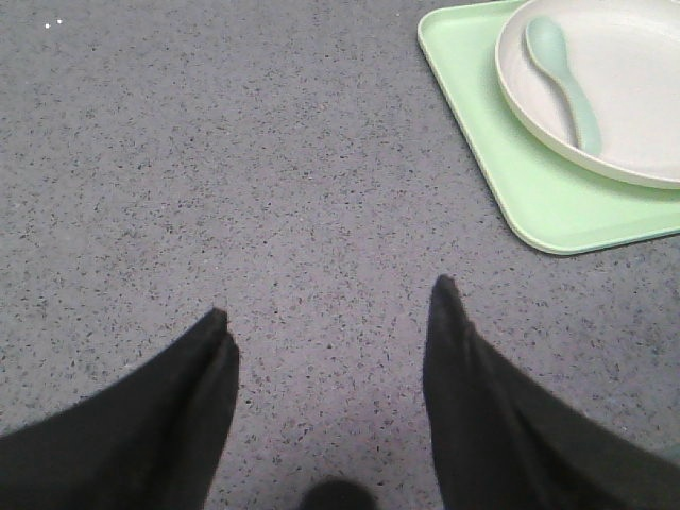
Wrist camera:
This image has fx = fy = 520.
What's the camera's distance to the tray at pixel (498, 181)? It's 38.2 cm away.
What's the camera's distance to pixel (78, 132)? It's 40.6 cm away.
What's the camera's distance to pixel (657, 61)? It's 46.2 cm away.
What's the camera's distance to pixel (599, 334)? It's 31.9 cm away.
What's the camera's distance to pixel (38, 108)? It's 41.9 cm away.
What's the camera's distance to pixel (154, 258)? It's 34.4 cm away.
